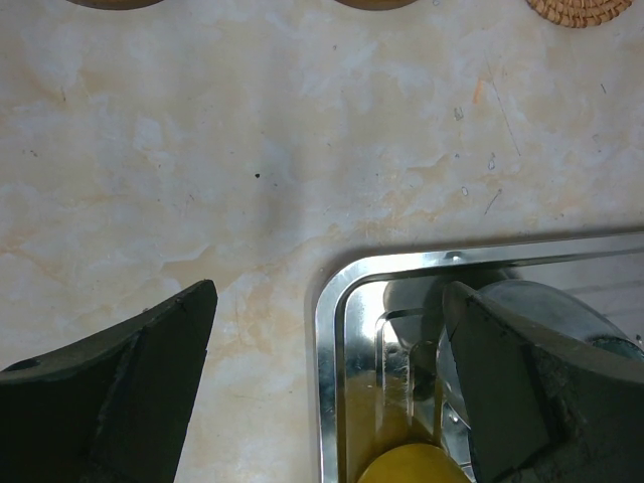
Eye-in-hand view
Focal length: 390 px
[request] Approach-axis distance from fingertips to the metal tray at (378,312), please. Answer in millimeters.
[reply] 44 mm
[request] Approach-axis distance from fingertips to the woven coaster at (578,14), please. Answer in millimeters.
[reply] 175 mm
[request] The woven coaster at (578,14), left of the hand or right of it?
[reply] right
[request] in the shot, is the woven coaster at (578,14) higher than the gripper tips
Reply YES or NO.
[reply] YES
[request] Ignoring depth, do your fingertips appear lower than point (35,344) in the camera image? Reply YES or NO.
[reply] NO
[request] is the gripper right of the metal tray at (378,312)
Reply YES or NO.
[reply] NO
